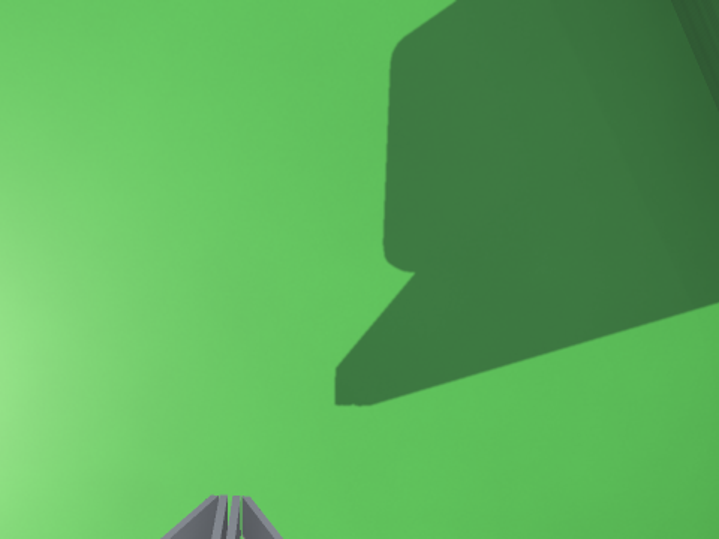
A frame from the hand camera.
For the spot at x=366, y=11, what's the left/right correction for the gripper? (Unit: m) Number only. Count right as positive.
+0.025
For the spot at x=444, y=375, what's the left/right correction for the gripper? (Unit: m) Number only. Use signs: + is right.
+0.044
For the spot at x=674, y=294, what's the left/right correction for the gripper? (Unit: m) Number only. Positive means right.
+0.090
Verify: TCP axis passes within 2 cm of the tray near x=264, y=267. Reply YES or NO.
NO
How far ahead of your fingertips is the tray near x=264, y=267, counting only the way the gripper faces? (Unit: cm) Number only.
2.7
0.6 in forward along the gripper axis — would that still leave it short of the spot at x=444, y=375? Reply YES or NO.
YES
